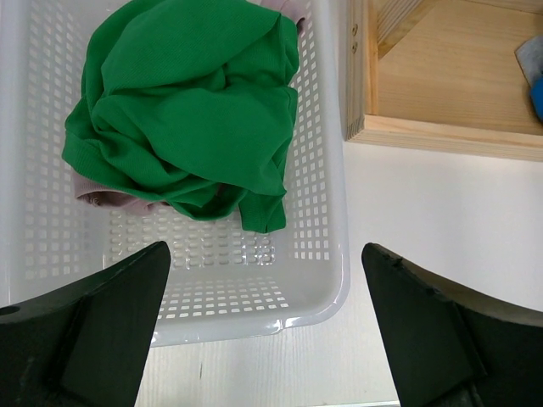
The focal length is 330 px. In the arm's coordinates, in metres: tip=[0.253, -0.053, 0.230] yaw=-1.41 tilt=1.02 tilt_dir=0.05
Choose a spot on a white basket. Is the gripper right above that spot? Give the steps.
White basket: pixel (335, 213)
Where the gripper would land: (232, 251)
Gap right in the picture ≈ 0.079 m
Gap up in the picture ≈ 0.034 m
Picture right, in the arm's axes = (cos(yaw), sin(yaw)) = (cos(-1.41), sin(-1.41)) = (0.160, -0.987)
Picture up, in the arm's axes = (-sin(yaw), cos(yaw)) = (0.987, 0.160)
Move = gap right × picture right + gap up × picture up = 0.079 × (0.160, -0.987) + 0.034 × (0.987, 0.160) = (0.046, -0.073) m
Goal = tip + move = (0.253, -0.053) + (0.046, -0.073) = (0.299, -0.126) m
Distance to move = √(0.046² + (-0.073)²) = 0.086 m
Lined up (within 0.02 m)? 0.086 ≥ 0.02, so no
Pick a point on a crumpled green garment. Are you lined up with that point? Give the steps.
Crumpled green garment: pixel (187, 110)
Where the gripper would land: (232, 251)
Gap right in the picture ≈ -0.047 m
Gap up in the picture ≈ 0.110 m
Picture right, in the arm's axes = (cos(yaw), sin(yaw)) = (cos(-1.41), sin(-1.41)) = (0.160, -0.987)
Picture up, in the arm's axes = (-sin(yaw), cos(yaw)) = (0.987, 0.160)
Move = gap right × picture right + gap up × picture up = -0.047 × (0.160, -0.987) + 0.110 × (0.987, 0.160) = (0.101, 0.064) m
Goal = tip + move = (0.253, -0.053) + (0.101, 0.064) = (0.354, 0.011) m
Distance to move = √(0.101² + 0.064²) = 0.120 m
Lined up (within 0.02 m)? 0.120 ≥ 0.02, so no
